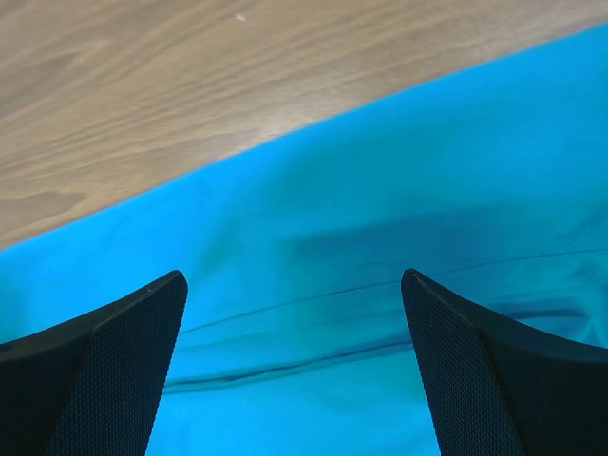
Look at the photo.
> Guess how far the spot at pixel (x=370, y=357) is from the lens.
192 millimeters
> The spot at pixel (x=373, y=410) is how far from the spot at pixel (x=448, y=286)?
81 millimeters
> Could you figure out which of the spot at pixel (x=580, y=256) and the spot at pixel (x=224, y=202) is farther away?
the spot at pixel (x=224, y=202)
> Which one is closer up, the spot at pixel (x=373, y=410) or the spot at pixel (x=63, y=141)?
the spot at pixel (x=373, y=410)
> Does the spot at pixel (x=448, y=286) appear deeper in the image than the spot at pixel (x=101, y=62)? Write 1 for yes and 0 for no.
0
